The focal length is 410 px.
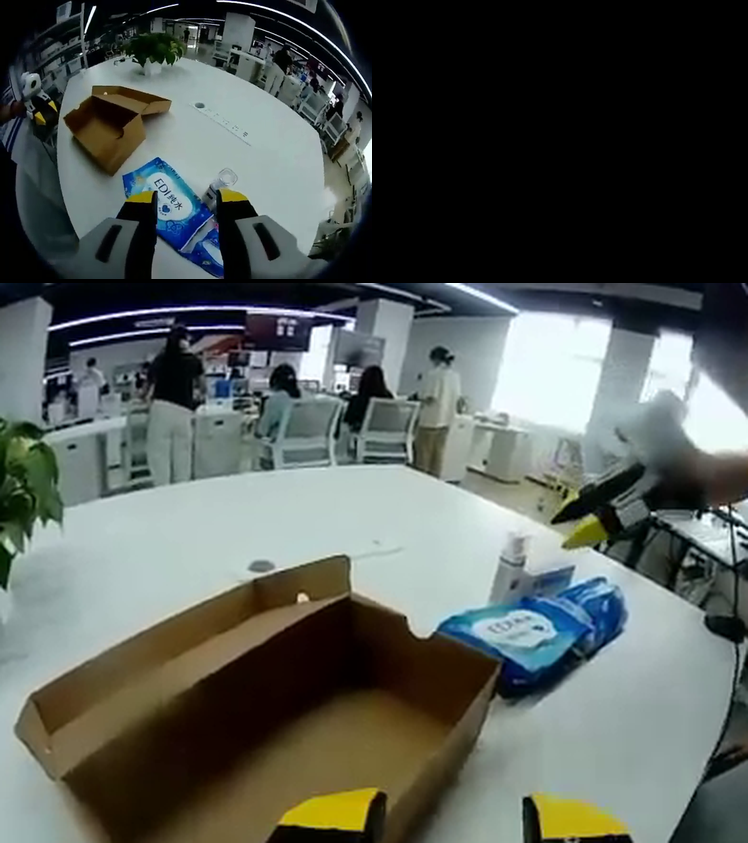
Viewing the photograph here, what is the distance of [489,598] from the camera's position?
563 mm

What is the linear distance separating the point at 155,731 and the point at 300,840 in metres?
0.204

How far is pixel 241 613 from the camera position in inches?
17.17

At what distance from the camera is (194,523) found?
2.389 feet

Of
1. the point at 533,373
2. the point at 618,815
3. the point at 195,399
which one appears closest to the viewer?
the point at 618,815

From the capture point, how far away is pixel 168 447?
7.821 feet

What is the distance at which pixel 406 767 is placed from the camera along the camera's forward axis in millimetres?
290

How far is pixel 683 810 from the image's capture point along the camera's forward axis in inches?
9.04

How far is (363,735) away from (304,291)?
6400 mm

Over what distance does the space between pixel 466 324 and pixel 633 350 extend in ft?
7.517

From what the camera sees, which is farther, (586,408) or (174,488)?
(586,408)

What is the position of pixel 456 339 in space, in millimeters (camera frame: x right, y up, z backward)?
(982, 3142, -4889)

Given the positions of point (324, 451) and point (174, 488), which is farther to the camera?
point (324, 451)

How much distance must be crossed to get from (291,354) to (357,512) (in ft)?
9.590

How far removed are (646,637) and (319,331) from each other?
6.005 meters

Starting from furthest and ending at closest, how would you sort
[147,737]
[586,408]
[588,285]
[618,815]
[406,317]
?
[406,317]
[586,408]
[588,285]
[618,815]
[147,737]

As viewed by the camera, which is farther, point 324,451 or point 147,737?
point 324,451

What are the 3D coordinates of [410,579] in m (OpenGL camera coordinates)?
(0.055, -0.024, -0.598)

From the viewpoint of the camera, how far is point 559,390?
405.7cm

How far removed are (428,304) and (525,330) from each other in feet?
5.126

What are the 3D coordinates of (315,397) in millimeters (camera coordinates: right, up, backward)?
(-425, 1100, -2527)

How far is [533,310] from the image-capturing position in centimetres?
406.2

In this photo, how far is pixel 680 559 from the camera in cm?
159.1
